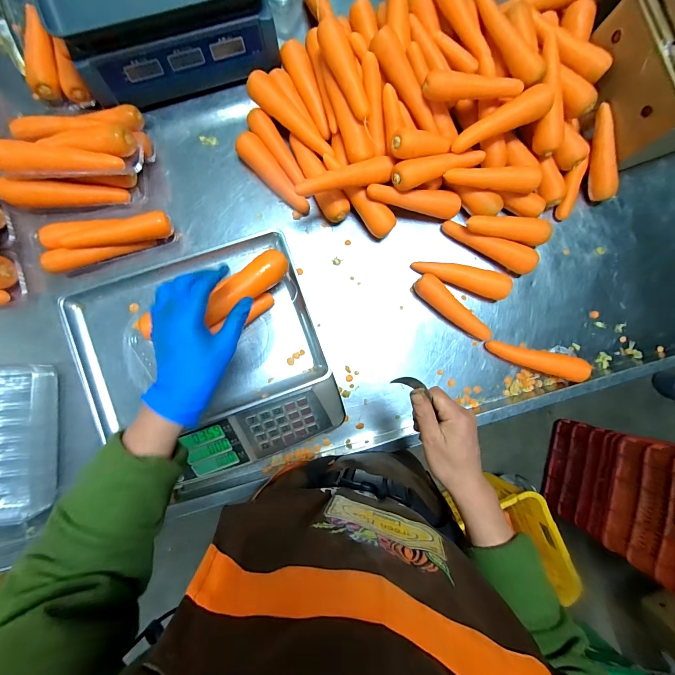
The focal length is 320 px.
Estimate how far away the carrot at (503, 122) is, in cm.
55.3
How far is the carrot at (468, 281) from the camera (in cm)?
61.3
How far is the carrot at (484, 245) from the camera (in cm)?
61.7
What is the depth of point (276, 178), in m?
0.57
